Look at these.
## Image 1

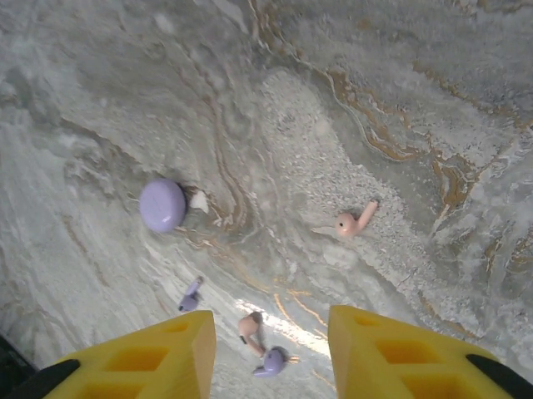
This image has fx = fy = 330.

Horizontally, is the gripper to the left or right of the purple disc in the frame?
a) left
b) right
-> b
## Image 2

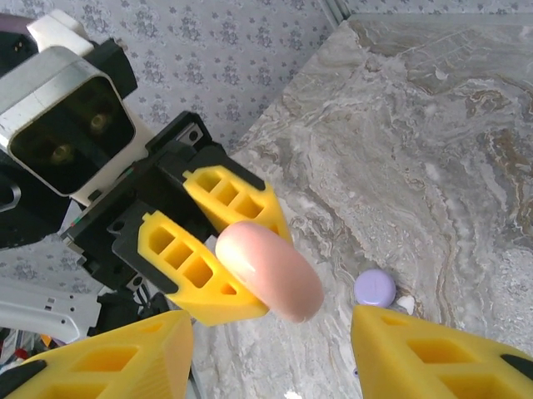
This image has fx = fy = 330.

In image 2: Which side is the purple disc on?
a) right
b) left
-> a
